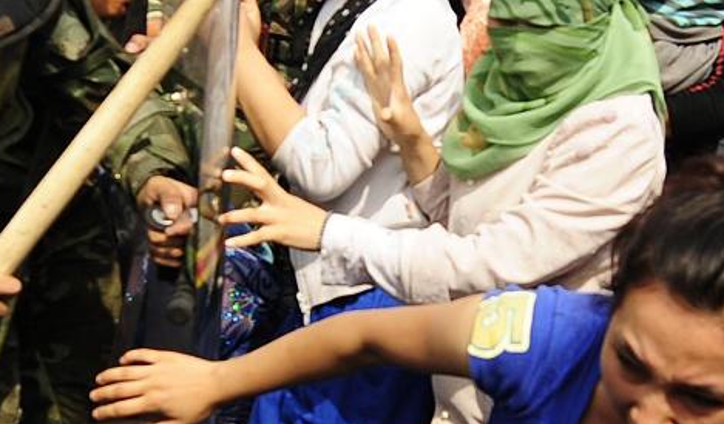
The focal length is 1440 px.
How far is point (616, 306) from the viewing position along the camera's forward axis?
83.2 inches

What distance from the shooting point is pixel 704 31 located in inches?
164

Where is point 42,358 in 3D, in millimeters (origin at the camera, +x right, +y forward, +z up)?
(-654, 3065, -299)

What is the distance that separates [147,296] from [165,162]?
0.30m

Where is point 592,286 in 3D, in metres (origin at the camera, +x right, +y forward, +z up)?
(0.44, 2.75, -0.14)

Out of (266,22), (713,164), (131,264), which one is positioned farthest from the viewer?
(266,22)

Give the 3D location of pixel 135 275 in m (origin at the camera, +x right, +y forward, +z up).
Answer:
(-0.43, 2.79, -0.12)

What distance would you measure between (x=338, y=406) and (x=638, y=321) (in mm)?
1005

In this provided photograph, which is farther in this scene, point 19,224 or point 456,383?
point 456,383

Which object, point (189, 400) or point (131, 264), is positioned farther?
point (131, 264)

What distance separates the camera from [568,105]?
277cm

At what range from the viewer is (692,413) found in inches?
78.3

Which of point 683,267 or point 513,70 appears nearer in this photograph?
point 683,267

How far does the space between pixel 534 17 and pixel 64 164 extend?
3.24ft

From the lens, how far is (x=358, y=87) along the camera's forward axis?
307 centimetres

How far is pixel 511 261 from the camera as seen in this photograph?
265cm

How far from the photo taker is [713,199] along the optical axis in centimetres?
215

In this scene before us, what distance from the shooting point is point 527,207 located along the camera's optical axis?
2680mm

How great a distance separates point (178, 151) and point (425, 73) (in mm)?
606

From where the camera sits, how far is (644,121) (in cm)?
274

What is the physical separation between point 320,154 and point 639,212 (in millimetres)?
750

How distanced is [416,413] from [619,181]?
0.64 meters

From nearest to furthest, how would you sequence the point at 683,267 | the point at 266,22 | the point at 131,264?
the point at 683,267 → the point at 131,264 → the point at 266,22
